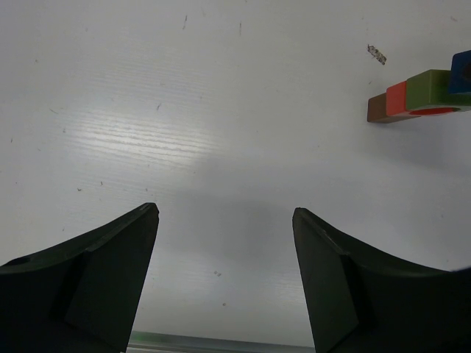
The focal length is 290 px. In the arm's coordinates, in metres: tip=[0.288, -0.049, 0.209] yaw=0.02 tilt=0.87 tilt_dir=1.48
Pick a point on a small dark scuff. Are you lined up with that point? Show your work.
Small dark scuff: pixel (377, 54)
Going straight down, the gripper lands at: (209, 190)
Error right in the picture: about 0.208 m
Error up in the picture: about 0.171 m
Picture right, in the arm's axes = (cos(yaw), sin(yaw)) = (cos(0.02), sin(0.02)) = (1.000, 0.020)
Picture up, in the arm's axes = (-sin(yaw), cos(yaw)) = (-0.020, 1.000)
Move = error right * picture right + error up * picture up = 0.208 * (1.000, 0.020) + 0.171 * (-0.020, 1.000) = (0.205, 0.175) m
Goal = tip + move = (0.288, -0.049) + (0.205, 0.175) = (0.493, 0.126) m
Length of the move = sqrt(0.205^2 + 0.175^2) = 0.270 m
Lined up (within 0.02 m)? 0.270 >= 0.02, so no
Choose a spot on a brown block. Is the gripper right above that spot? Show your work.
Brown block: pixel (377, 103)
Going straight down, the gripper lands at: (209, 190)
Error right in the picture: about 0.197 m
Error up in the picture: about 0.105 m
Picture right, in the arm's axes = (cos(yaw), sin(yaw)) = (cos(0.02), sin(0.02)) = (1.000, 0.020)
Picture up, in the arm's axes = (-sin(yaw), cos(yaw)) = (-0.020, 1.000)
Move = error right * picture right + error up * picture up = 0.197 * (1.000, 0.020) + 0.105 * (-0.020, 1.000) = (0.195, 0.109) m
Goal = tip + move = (0.288, -0.049) + (0.195, 0.109) = (0.483, 0.060) m
Length of the move = sqrt(0.195^2 + 0.109^2) = 0.223 m
Lined up (within 0.02 m)? 0.223 >= 0.02, so no
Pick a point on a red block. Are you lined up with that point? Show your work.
Red block: pixel (396, 92)
Going straight down, the gripper lands at: (209, 190)
Error right in the picture: about 0.185 m
Error up in the picture: about 0.103 m
Picture right, in the arm's axes = (cos(yaw), sin(yaw)) = (cos(0.02), sin(0.02)) = (1.000, 0.020)
Picture up, in the arm's axes = (-sin(yaw), cos(yaw)) = (-0.020, 1.000)
Move = error right * picture right + error up * picture up = 0.185 * (1.000, 0.020) + 0.103 * (-0.020, 1.000) = (0.183, 0.107) m
Goal = tip + move = (0.288, -0.049) + (0.183, 0.107) = (0.471, 0.058) m
Length of the move = sqrt(0.183^2 + 0.107^2) = 0.212 m
Lined up (within 0.02 m)? 0.212 >= 0.02, so no
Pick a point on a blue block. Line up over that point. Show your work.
Blue block: pixel (460, 79)
Going straight down, the gripper lands at: (209, 190)
Error right in the picture: about 0.183 m
Error up in the picture: about 0.092 m
Picture right, in the arm's axes = (cos(yaw), sin(yaw)) = (cos(0.02), sin(0.02)) = (1.000, 0.020)
Picture up, in the arm's axes = (-sin(yaw), cos(yaw)) = (-0.020, 1.000)
Move = error right * picture right + error up * picture up = 0.183 * (1.000, 0.020) + 0.092 * (-0.020, 1.000) = (0.181, 0.096) m
Goal = tip + move = (0.288, -0.049) + (0.181, 0.096) = (0.469, 0.047) m
Length of the move = sqrt(0.181^2 + 0.096^2) = 0.205 m
Already lined up (within 0.02 m)? 0.205 >= 0.02, so no
